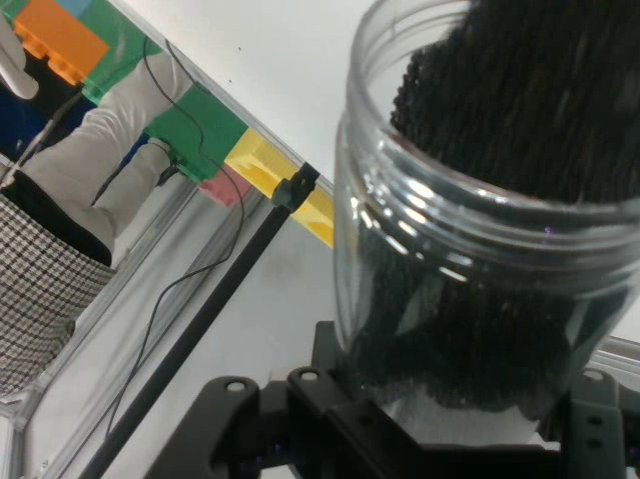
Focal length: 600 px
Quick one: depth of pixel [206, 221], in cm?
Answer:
Somewhere near 272.7 cm.
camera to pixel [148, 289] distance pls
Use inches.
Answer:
That's 106.3 in.
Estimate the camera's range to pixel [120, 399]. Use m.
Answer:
Its depth is about 2.105 m.
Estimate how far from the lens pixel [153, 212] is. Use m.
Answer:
Approximately 3.375 m.
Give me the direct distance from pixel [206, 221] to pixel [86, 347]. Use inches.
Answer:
Around 31.3 in, point to point.
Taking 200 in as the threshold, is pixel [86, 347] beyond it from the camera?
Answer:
nope
